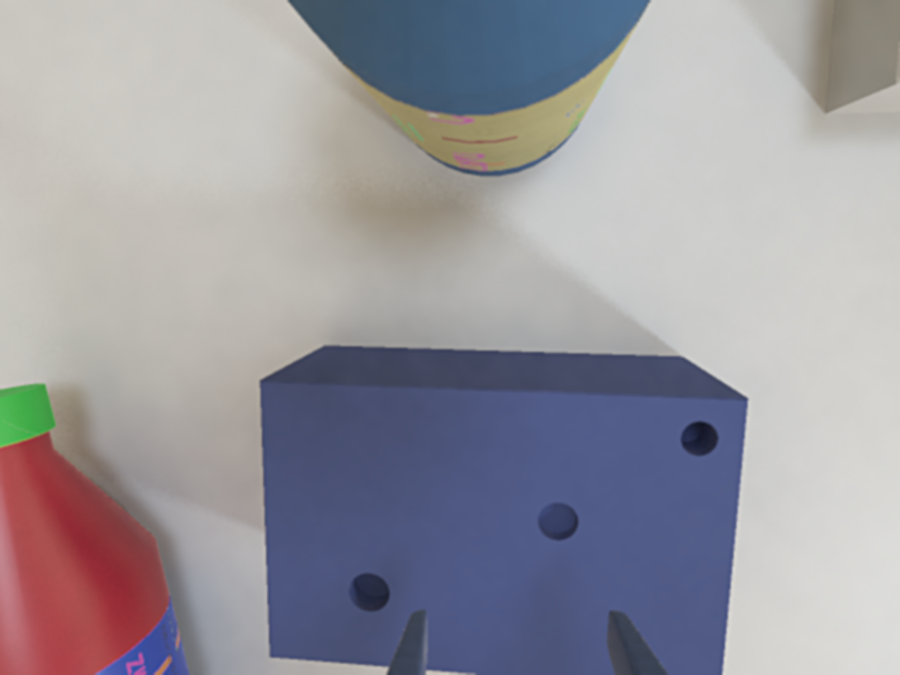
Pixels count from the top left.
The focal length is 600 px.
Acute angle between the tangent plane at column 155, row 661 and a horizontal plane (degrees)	87
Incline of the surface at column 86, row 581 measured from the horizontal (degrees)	68
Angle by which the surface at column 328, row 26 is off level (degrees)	58
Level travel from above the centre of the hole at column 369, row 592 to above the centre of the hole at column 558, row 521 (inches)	2
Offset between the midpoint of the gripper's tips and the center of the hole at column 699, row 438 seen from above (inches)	2
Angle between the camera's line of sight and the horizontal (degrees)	80
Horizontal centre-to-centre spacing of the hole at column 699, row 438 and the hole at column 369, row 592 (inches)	3
